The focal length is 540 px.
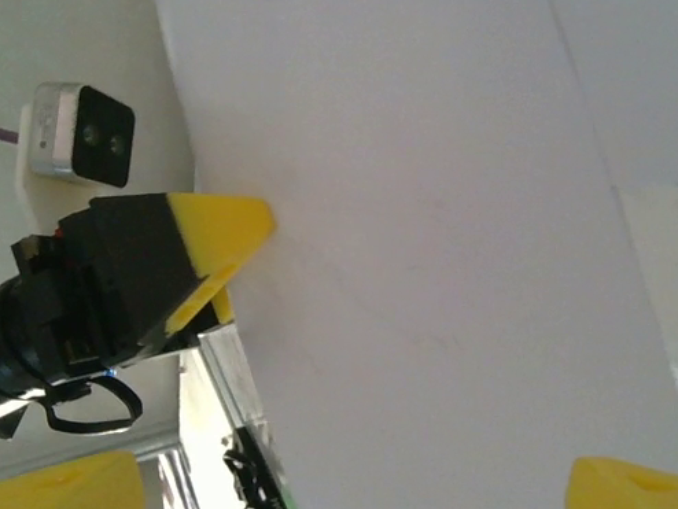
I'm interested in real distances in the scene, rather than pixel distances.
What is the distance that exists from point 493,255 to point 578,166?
4.3 cm

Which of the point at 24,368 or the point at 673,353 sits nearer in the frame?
the point at 673,353

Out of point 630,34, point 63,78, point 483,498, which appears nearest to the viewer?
point 630,34

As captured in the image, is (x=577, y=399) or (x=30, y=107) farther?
(x=30, y=107)

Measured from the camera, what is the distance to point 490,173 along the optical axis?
174 millimetres

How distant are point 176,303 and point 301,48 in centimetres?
11.3

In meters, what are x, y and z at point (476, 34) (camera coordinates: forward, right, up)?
(0.171, 0.044, 0.069)

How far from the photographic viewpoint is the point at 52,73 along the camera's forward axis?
0.425 meters

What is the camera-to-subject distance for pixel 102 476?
0.263ft

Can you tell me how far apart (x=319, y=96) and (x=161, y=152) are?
1.059ft

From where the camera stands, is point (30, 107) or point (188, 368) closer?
point (30, 107)

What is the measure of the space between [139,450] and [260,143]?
0.656 m

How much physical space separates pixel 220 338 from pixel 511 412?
36.3 centimetres

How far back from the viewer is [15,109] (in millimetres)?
427

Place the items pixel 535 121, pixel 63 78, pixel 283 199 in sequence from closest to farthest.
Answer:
pixel 535 121 < pixel 283 199 < pixel 63 78

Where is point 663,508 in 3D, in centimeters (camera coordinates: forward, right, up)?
(6.8, 4.2, -3.3)

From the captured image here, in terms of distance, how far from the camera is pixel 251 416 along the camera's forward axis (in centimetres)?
44.9

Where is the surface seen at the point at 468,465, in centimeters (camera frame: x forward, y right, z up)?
(19.4, 4.7, -7.7)

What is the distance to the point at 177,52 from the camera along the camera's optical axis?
0.788ft

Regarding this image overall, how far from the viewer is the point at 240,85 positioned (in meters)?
0.229

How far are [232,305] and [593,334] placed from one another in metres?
0.162

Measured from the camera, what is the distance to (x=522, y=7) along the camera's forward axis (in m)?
0.154

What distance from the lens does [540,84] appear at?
0.501 feet
